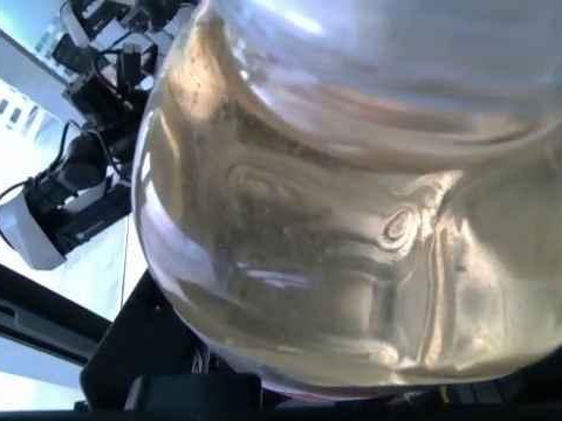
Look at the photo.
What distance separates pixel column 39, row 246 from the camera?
0.58 m

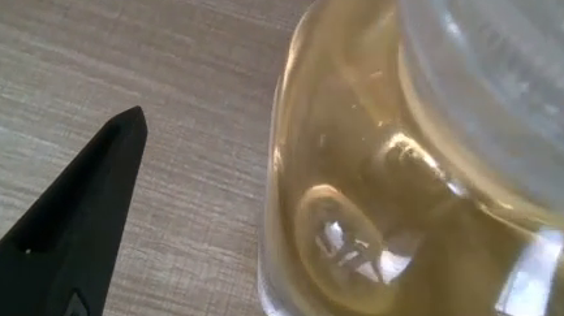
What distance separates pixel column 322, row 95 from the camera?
0.22 m

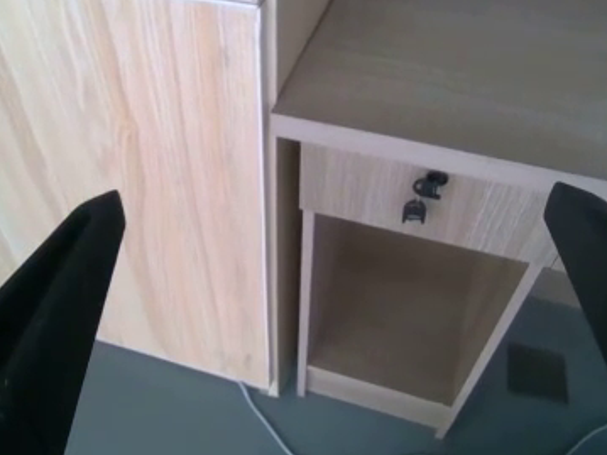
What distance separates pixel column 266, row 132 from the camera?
0.58 m

